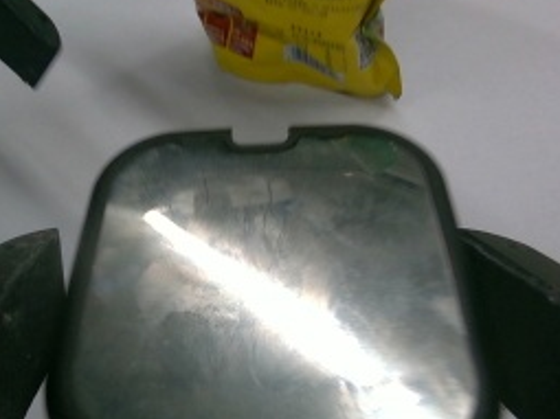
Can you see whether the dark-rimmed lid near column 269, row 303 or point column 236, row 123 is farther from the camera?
Point column 236, row 123.
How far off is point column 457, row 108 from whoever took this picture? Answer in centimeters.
24.4cm.
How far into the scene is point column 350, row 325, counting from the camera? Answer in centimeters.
8.4cm.
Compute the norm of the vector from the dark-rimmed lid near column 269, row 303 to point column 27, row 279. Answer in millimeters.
41mm.
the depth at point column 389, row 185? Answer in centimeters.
10.2cm.
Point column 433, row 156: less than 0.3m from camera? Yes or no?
Yes.
